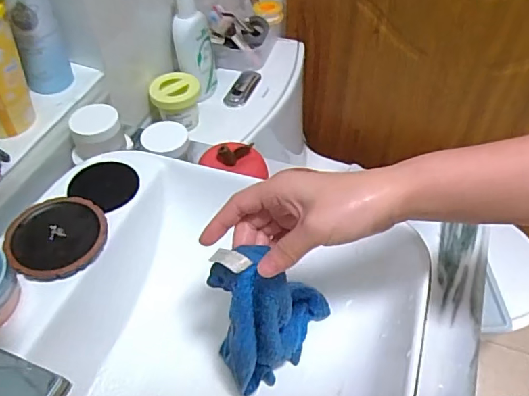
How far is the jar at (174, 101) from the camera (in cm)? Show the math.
Edges: (188, 73), (188, 131)
Actual size ≈ 9.5 cm
Size in pixels = 131 - 73 = 58 px
Focal length ≈ 500 px
Distance from the camera = focal length · actual size / size in pixels = 500 · 9.5 / 58 = 81.9 cm
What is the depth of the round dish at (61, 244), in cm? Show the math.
Edges: (3, 238), (107, 238)
Actual size ≈ 9.7 cm
Size in pixels = 107 - 3 = 104 px
Distance from the camera = focal length · actual size / size in pixels = 500 · 9.7 / 104 = 46.6 cm
